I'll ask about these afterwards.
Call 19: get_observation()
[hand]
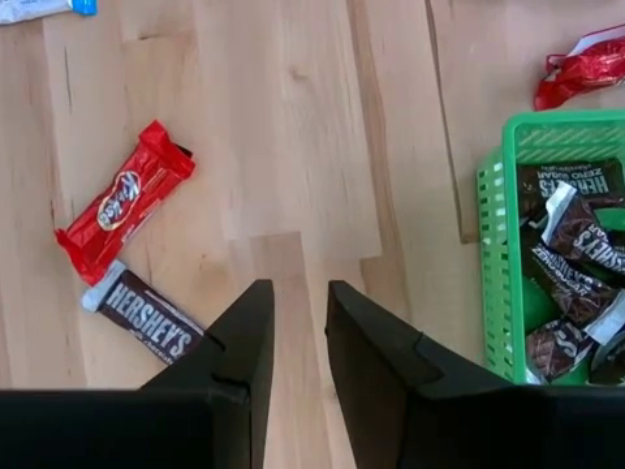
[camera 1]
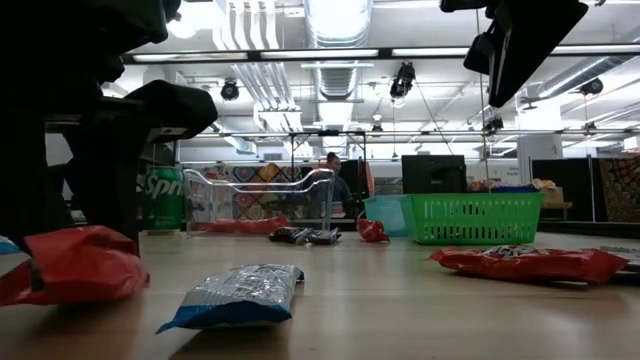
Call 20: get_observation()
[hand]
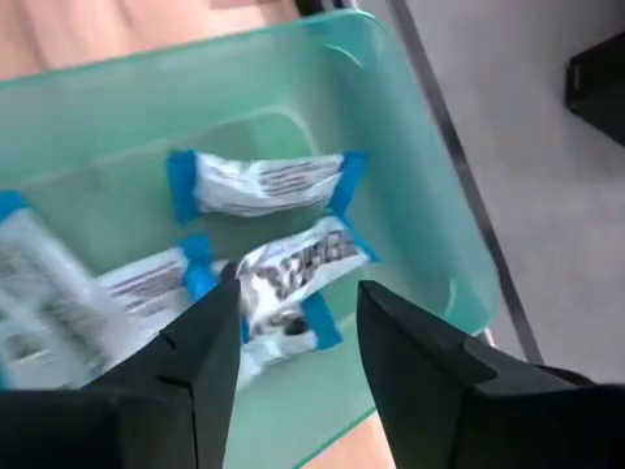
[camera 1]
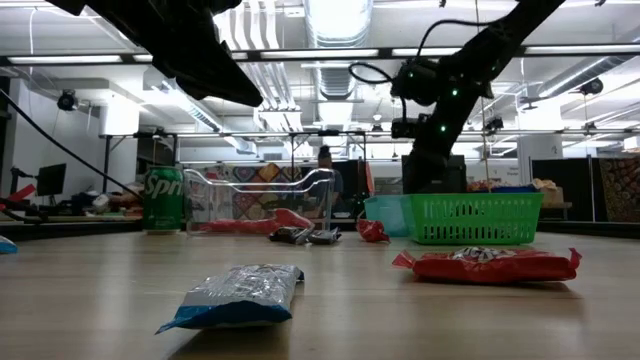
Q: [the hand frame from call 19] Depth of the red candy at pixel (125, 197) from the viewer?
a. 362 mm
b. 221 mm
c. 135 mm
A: b.
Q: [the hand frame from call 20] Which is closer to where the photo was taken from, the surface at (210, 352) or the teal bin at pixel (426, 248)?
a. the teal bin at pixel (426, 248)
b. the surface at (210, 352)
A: b.
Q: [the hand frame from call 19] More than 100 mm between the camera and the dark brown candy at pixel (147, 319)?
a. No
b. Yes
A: b.
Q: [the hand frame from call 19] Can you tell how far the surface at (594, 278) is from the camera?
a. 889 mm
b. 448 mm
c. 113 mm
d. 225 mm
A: d.
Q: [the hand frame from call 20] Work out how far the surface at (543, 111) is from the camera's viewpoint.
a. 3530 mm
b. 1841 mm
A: b.
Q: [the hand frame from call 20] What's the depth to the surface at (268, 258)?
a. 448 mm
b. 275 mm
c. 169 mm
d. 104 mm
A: c.
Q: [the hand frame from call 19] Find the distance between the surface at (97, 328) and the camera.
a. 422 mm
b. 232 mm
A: b.
